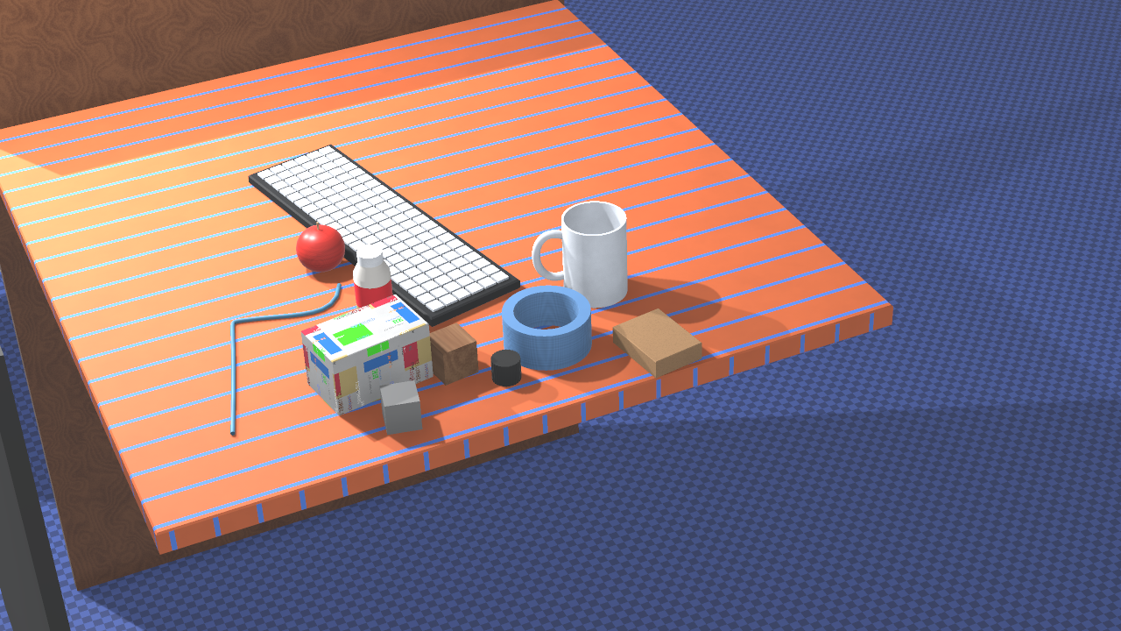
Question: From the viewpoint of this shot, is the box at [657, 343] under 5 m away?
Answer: yes

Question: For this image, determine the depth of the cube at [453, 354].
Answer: around 2.18 m

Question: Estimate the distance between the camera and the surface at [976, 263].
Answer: around 3.92 m

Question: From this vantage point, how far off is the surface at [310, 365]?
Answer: around 2.18 m

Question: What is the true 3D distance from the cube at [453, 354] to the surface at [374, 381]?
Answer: around 0.09 m

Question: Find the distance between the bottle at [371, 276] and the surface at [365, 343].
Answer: around 0.14 m

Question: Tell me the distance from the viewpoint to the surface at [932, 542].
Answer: around 3.23 m

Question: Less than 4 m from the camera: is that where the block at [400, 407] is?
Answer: yes

